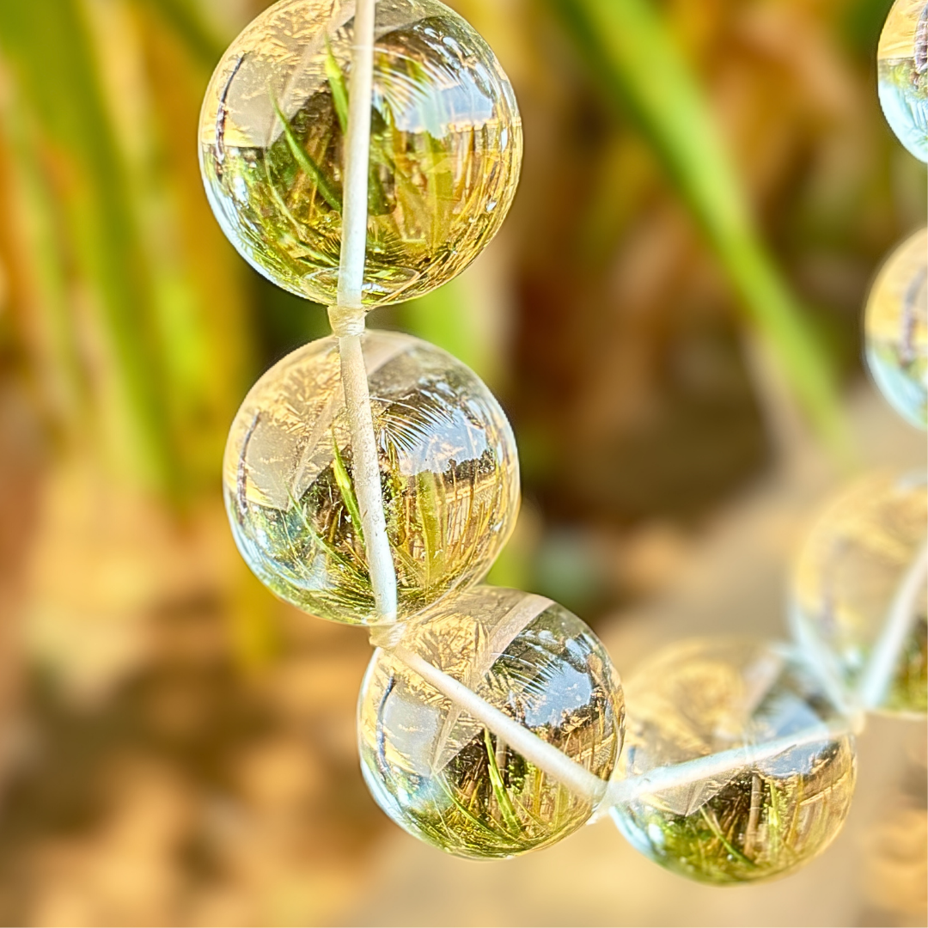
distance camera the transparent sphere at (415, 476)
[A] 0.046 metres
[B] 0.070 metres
[B] 0.070 metres
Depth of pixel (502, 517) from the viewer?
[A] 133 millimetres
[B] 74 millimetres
[B] 74 millimetres
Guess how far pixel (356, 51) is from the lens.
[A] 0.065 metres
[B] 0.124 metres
[A] 0.065 metres
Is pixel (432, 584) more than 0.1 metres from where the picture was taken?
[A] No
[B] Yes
[A] No
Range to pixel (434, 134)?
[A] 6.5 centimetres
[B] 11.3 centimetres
[A] 6.5 centimetres
